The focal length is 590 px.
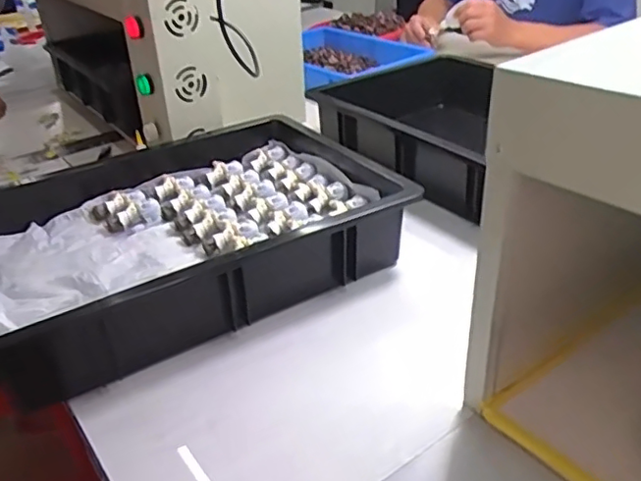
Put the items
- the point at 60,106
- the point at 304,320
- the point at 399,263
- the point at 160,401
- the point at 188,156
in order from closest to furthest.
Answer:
the point at 160,401, the point at 304,320, the point at 399,263, the point at 188,156, the point at 60,106

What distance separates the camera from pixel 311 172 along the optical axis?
75.7 cm

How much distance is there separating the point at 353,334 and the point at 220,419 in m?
0.16

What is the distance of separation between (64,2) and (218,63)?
571 millimetres

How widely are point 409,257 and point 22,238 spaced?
1.506 ft

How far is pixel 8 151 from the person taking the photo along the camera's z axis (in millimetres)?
1058

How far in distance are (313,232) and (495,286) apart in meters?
0.20

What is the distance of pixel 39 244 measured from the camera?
0.67 m

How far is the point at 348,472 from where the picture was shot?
17.19 inches

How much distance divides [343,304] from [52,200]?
0.38m

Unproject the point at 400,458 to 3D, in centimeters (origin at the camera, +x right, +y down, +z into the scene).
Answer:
(5.9, 16.2, 44.4)

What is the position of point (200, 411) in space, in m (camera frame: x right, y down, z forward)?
(-0.099, 0.142, 0.490)

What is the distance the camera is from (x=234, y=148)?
0.81m

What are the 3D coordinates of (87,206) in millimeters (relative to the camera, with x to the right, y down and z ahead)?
(-287, -42, 724)

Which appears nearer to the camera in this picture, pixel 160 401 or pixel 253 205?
pixel 160 401

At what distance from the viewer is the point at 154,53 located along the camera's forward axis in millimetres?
816

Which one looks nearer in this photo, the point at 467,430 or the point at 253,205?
the point at 467,430

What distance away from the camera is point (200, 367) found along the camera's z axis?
54.7 centimetres

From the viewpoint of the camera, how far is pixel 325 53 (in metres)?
1.30

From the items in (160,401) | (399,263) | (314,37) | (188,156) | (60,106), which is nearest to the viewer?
(160,401)

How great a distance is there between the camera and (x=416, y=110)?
106.7cm
